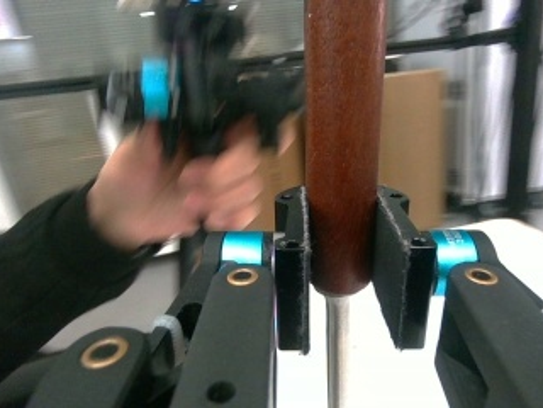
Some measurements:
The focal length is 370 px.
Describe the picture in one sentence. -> A black gripper holds a brown wooden handle with a metal shaft upright, while a blurry hand in a dark sleeve holds another black device behind it.
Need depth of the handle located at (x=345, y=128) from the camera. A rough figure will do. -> 86 mm
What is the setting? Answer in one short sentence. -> It is an indoor workspace with a white surface and a black metal frame.
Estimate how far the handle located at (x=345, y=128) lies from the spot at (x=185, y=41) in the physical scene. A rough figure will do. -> 150 mm
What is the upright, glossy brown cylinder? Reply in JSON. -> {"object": "wooden handle"}
